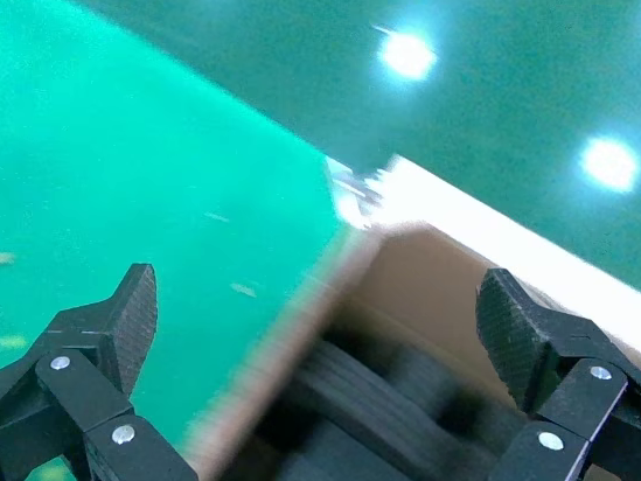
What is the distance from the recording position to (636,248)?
462mm

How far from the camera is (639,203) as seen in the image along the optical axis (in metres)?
0.475

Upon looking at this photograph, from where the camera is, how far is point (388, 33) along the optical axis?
0.527 m

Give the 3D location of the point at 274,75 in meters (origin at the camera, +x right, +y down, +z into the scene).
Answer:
(-0.046, -0.164, 0.507)

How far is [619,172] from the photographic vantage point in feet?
1.590

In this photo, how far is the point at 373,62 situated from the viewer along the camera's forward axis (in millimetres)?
515

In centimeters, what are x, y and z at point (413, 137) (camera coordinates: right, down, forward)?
(8.7, -9.7, 49.0)

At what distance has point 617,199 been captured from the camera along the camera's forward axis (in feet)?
1.562

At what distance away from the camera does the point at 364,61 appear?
20.30 inches

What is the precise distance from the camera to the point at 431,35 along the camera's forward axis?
20.78 inches

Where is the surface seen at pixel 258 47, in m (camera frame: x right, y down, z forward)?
(-0.064, -0.196, 0.518)

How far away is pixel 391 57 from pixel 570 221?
23.0 cm

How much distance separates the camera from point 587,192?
478 millimetres
